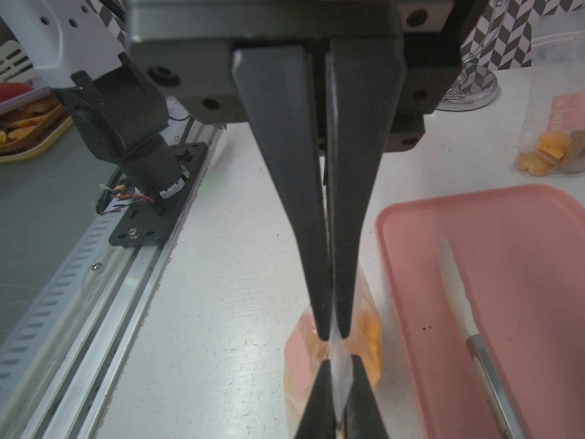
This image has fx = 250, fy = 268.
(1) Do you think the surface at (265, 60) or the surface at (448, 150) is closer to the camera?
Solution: the surface at (265, 60)
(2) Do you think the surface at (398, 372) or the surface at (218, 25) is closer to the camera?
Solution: the surface at (218, 25)
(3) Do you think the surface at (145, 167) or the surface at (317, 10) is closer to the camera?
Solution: the surface at (317, 10)
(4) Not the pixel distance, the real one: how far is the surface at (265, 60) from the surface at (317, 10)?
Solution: 0.019 m
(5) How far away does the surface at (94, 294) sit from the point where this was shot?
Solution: 0.296 m
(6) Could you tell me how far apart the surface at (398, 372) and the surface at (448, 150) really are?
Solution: 0.314 m
